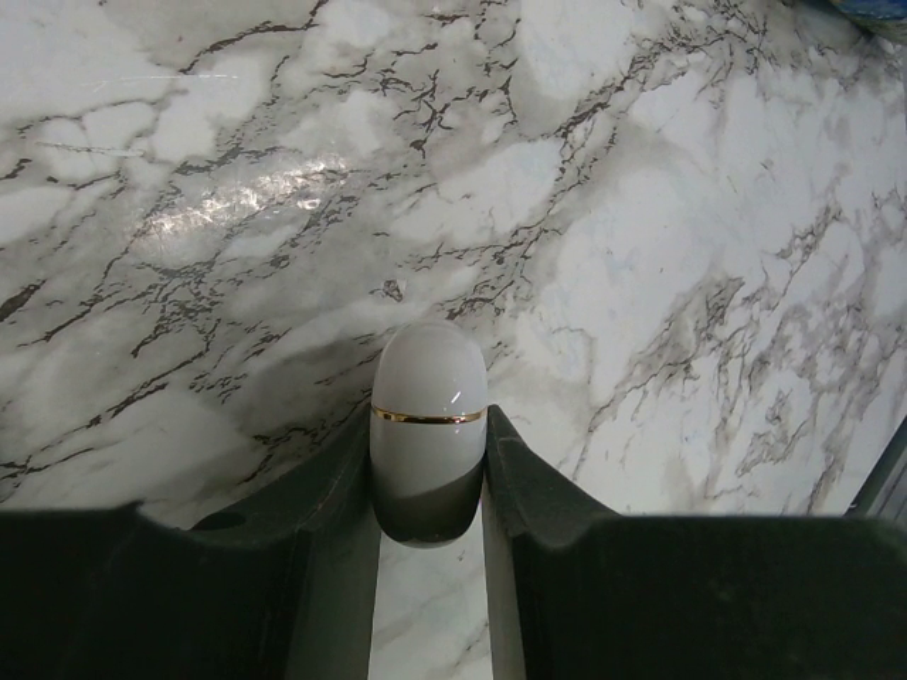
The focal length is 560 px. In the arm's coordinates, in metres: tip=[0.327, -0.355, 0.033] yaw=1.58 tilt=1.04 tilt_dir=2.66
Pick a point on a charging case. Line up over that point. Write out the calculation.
Charging case: at (428, 404)
Where the gripper would land: (401, 411)
Offset right in the image ≈ -0.020 m (as if seen from straight overhead; perspective puts the point's pixel right of the landing spot)
Offset up in the image ≈ 0.007 m
Image right, in the arm's axes = (cos(yaw), sin(yaw)) = (cos(1.58), sin(1.58)) = (-0.009, 1.000)
Image up, in the arm's axes = (-sin(yaw), cos(yaw)) = (-1.000, -0.009)
Move = offset right × image right + offset up × image up = -0.020 × (-0.009, 1.000) + 0.007 × (-1.000, -0.009) = (-0.007, -0.020) m
New position = tip + move = (0.327, -0.355) + (-0.007, -0.020) = (0.320, -0.375) m
Distance to move = √((-0.007)² + (-0.020)²) = 0.021 m
Lined up before moving (within 0.02 m)? 0.021 ≥ 0.02, so no
